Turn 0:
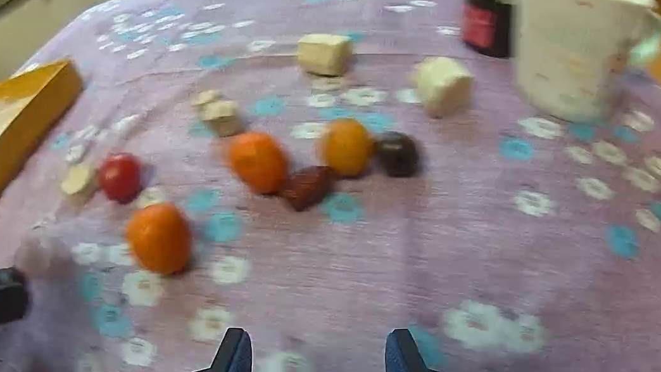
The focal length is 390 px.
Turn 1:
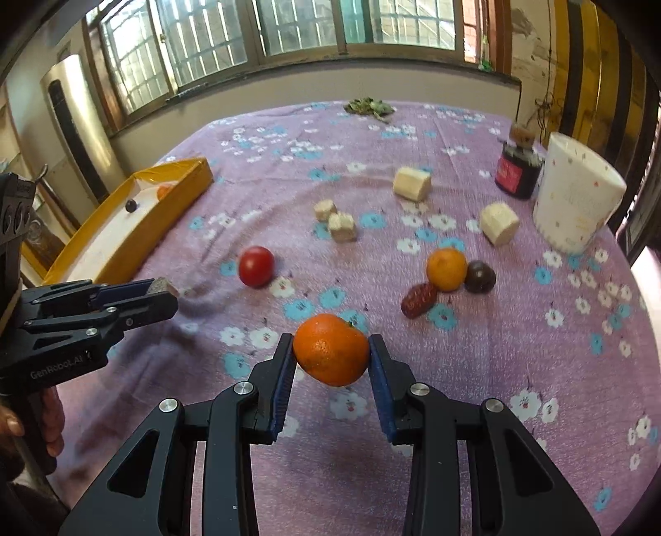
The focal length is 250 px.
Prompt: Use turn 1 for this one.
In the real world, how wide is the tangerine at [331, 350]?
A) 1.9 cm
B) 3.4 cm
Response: B

